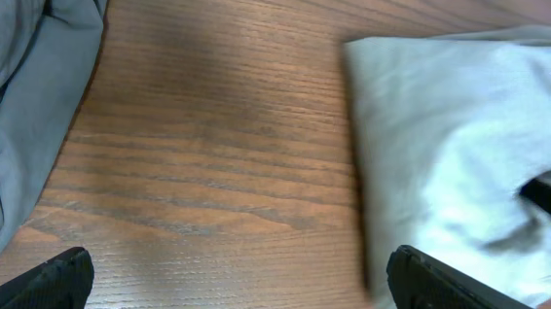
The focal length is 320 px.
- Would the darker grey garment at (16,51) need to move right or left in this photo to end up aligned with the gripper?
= right
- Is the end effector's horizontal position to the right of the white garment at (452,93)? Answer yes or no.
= no
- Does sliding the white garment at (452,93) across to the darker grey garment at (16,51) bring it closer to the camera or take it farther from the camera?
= closer
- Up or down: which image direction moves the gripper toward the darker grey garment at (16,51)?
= up
